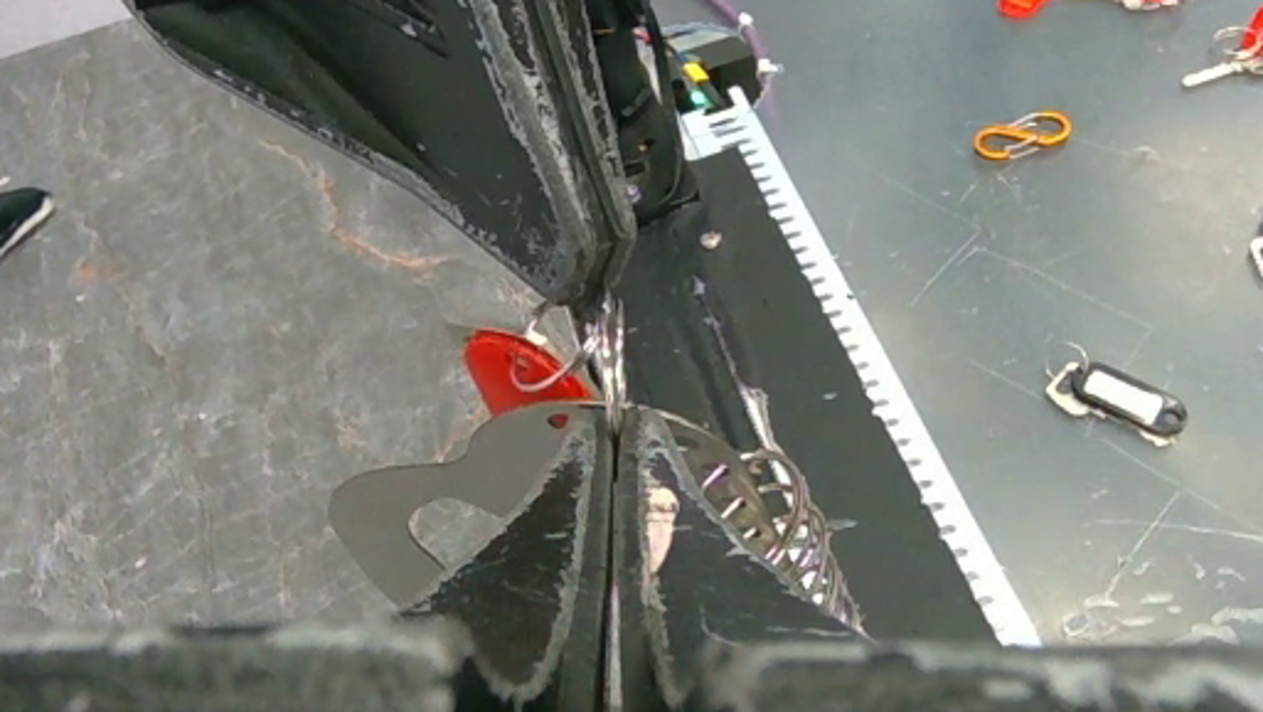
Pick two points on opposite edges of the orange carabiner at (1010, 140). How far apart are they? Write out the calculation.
True size: about 5.3 cm
Endpoints: (975, 150), (1070, 123)
Size in pixels = sqrt((1070 - 975)^2 + (150 - 123)^2) = 99 px
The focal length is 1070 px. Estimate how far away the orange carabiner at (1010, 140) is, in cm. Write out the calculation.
Depth = focal length * true size / size in pixels = 1070 * 5.3 / 99 = 57.3 cm
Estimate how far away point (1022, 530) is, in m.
0.426
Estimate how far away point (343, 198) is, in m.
0.621
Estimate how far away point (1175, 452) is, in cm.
43.6
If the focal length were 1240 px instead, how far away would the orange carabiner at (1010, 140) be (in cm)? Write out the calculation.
Depth = focal length * true size / size in pixels = 1240 * 5.3 / 99 = 66.4 cm
